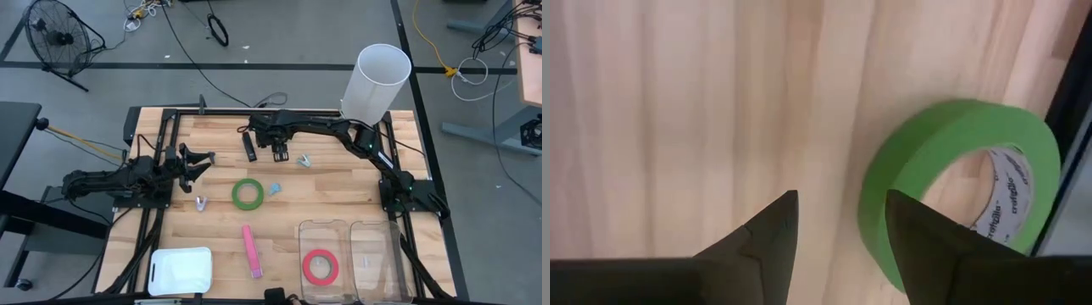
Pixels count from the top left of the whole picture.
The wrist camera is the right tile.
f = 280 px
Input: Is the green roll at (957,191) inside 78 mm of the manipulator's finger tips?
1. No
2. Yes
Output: 1.
